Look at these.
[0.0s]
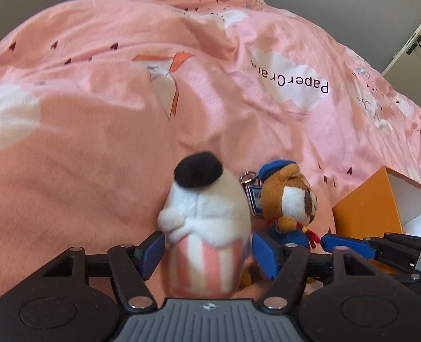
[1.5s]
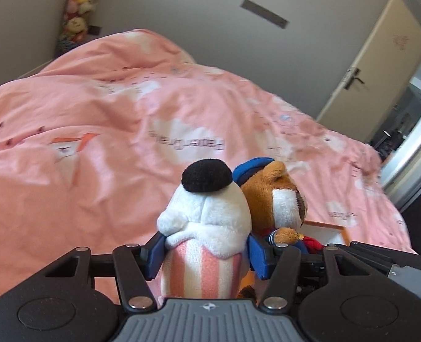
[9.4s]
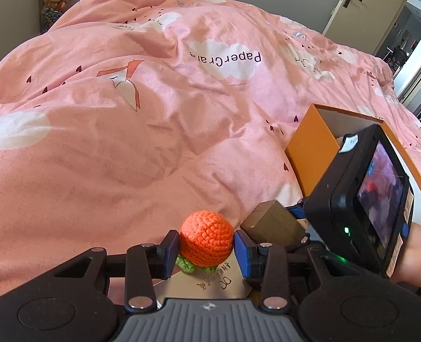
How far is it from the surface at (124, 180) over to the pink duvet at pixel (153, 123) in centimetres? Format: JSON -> {"value_cm": 11.2}
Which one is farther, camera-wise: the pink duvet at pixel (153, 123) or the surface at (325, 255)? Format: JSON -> {"value": "pink duvet at pixel (153, 123)"}
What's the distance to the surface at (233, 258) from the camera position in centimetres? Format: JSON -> {"value_cm": 23.0}
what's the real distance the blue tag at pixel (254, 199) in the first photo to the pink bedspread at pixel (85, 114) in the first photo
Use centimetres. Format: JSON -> {"value_cm": 16.0}
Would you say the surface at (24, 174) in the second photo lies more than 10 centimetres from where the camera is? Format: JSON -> {"value": true}
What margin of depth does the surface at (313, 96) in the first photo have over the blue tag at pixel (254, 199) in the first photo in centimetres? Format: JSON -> {"value_cm": 19.2}
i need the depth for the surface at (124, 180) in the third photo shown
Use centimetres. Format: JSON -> {"value_cm": 23.0}
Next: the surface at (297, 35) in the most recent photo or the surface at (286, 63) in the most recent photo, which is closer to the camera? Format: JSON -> {"value": "surface at (286, 63) in the most recent photo"}
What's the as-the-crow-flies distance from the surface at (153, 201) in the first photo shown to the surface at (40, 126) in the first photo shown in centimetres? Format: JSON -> {"value_cm": 10.8}
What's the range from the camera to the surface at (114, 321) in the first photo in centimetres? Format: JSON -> {"value_cm": 4.8}
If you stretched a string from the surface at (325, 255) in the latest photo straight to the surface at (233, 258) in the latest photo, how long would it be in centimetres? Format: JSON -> {"value_cm": 15.9}
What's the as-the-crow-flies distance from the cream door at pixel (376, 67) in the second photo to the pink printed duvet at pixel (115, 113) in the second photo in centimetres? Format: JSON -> {"value_cm": 235.6}
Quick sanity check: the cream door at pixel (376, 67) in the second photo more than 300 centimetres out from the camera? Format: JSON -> {"value": false}
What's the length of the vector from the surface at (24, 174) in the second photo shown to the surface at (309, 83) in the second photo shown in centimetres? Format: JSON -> {"value_cm": 222.5}
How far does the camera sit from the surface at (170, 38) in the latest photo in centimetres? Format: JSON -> {"value_cm": 46.6}
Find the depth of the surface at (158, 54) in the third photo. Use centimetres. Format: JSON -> {"value_cm": 44.1}
